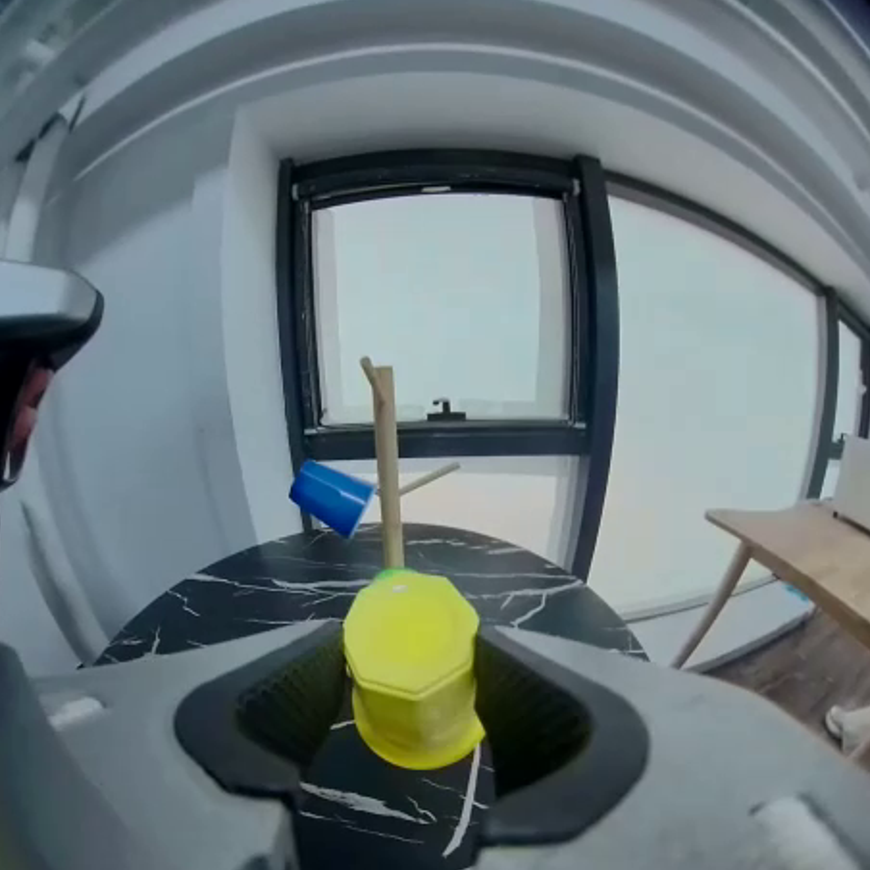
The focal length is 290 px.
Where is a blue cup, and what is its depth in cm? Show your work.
Location: (332, 491)
Endpoints: (317, 518), (342, 472)
Apparent size = √((342 − 317)² + (518 − 472)²) = 52 px
Real size ≈ 5.2 cm
Depth = focal length × real size ÷ apparent size = 290 × 5.2 ÷ 52 = 29.0 cm
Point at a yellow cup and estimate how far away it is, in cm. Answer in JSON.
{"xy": [414, 668], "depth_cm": 9.4}
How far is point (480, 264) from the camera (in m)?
0.742
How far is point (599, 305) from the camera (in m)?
0.657
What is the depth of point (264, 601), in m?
0.444
